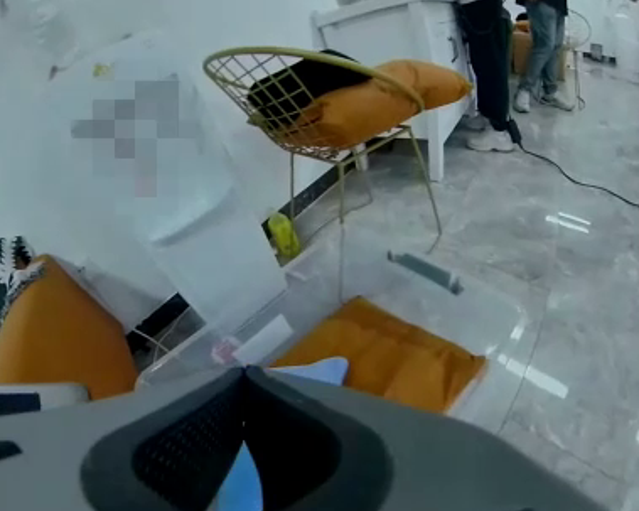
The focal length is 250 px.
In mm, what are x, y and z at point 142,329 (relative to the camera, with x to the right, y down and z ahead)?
(-644, 291, 782)

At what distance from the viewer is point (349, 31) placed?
2.865ft

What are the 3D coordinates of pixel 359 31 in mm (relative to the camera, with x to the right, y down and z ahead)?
(216, -893, 853)

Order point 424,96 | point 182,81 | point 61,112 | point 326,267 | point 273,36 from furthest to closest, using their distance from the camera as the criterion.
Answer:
point 273,36, point 326,267, point 424,96, point 182,81, point 61,112

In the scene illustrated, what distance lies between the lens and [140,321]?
769 millimetres

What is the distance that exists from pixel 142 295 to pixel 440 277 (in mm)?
887

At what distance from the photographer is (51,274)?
41.9cm

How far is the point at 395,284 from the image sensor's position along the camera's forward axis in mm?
615

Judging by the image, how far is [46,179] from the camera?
411 mm

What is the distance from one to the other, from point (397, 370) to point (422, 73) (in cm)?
57.2

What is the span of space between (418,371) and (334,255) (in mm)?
317

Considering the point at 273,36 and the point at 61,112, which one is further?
the point at 273,36

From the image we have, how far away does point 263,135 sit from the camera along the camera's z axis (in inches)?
36.01

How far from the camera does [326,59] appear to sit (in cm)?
33.7

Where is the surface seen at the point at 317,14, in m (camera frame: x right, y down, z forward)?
(0.057, -1.030, 0.864)

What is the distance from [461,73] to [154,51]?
1409 mm

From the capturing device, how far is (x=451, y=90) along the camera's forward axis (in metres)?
0.476

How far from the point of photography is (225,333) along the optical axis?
0.508 metres

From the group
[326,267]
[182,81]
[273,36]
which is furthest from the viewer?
[273,36]

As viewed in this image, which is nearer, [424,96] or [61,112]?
[61,112]

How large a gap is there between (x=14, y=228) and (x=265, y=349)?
2.532 feet

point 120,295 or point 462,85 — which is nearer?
point 462,85

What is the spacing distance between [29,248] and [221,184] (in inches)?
23.62
